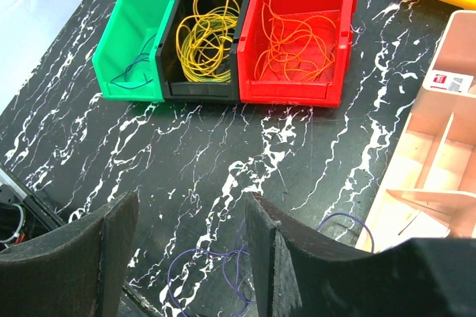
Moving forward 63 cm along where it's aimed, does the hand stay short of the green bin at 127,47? No.
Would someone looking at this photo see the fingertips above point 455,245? Yes.
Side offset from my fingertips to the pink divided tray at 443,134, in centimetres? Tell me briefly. Should be 21.7 cm right.
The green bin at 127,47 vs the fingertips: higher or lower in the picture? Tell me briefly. The green bin at 127,47 is higher in the picture.
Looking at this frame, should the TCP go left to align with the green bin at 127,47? Yes.
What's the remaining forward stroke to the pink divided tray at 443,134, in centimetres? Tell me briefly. About 9.5 cm, forward only.
